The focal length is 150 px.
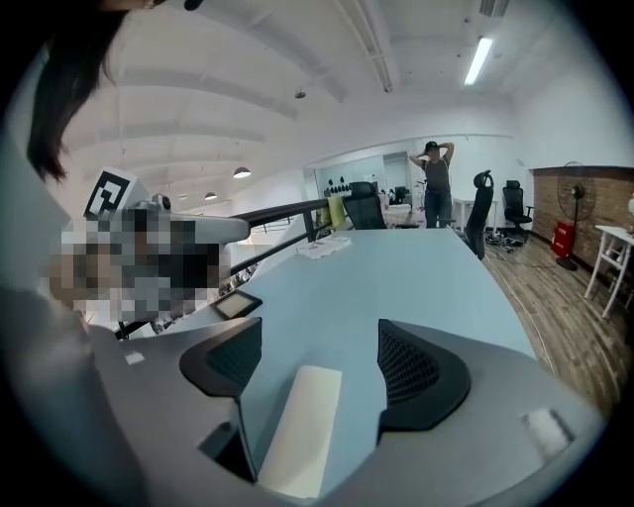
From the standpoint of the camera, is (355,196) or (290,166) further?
(290,166)

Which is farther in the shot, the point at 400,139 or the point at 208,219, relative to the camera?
the point at 400,139

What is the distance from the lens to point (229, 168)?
518.0 cm

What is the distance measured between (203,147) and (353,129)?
4307 millimetres

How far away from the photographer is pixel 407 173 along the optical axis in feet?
13.869

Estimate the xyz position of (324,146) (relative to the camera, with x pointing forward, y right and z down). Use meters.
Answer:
(3.551, 0.176, -2.757)

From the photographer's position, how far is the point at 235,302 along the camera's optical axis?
1.301 feet

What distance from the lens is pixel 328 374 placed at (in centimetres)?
16.5

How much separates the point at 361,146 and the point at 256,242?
555.2 cm

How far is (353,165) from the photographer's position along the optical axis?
4813 millimetres

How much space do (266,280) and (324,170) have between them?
572.4 cm

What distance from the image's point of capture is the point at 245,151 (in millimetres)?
4526

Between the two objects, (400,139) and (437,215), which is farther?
(400,139)

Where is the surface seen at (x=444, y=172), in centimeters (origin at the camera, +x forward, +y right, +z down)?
(141.1, 158.2, -94.6)

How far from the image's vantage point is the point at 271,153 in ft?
14.763

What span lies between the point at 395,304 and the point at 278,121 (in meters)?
5.040

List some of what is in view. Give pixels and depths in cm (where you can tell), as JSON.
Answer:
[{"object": "standing person", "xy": [433, 183], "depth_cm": 153.9}, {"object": "brick wall", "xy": [594, 193]}]

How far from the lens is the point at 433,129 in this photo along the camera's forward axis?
2.130 m
